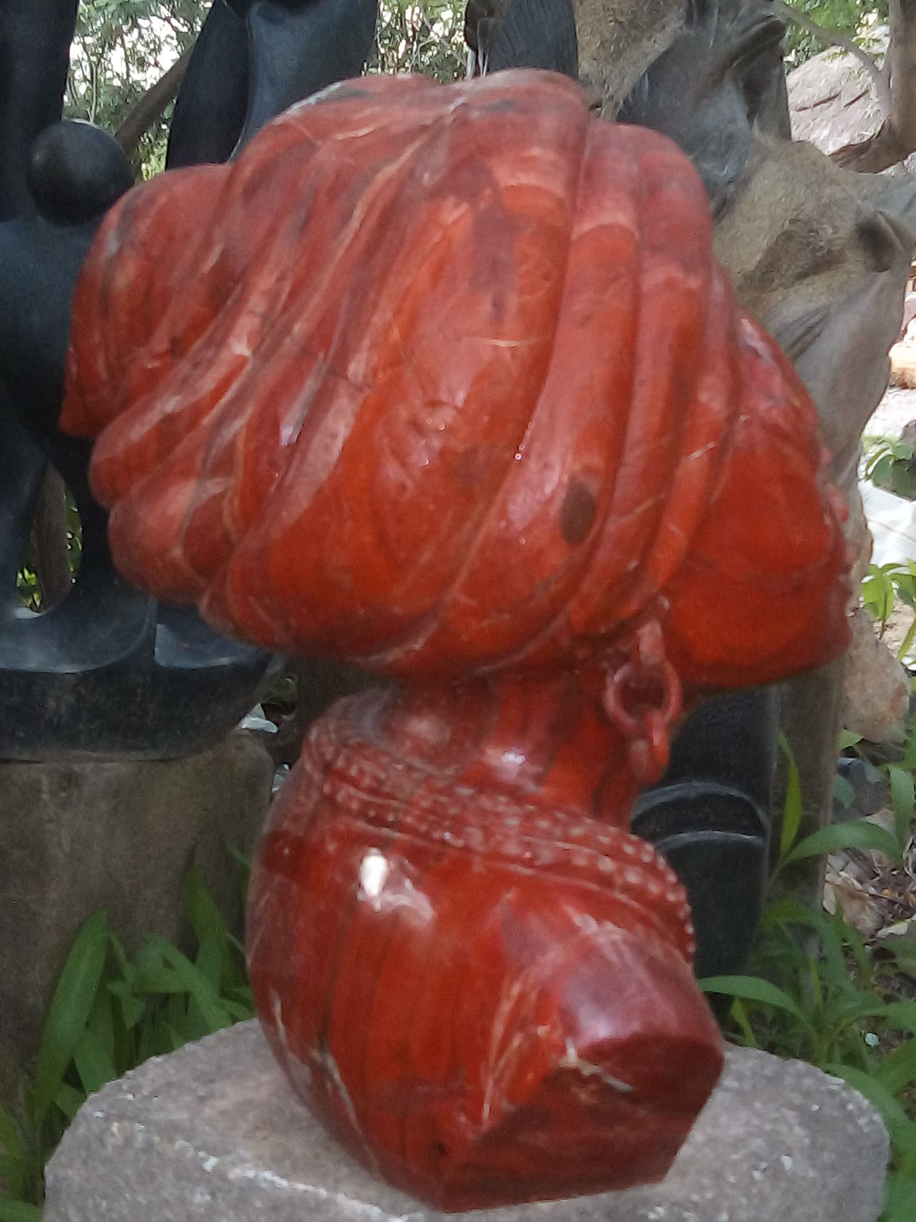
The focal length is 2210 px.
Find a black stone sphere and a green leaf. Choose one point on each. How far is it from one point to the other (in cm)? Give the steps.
Black stone sphere: pixel (76, 172), depth ≈ 135.5 cm
Green leaf: pixel (68, 1011), depth ≈ 147.7 cm
Offset in the image plane ≈ 53.6 cm
Depth offset = 147.7 - 135.5 = 12.2 cm
Distance = √(offset in the image plane² + depth offset²) = √(53.6² + 12.2²) = 55.0 cm
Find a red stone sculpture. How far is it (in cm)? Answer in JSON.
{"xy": [482, 560], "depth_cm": 102.2}
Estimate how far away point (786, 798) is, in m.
1.721
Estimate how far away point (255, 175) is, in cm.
108.6
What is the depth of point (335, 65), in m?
1.493
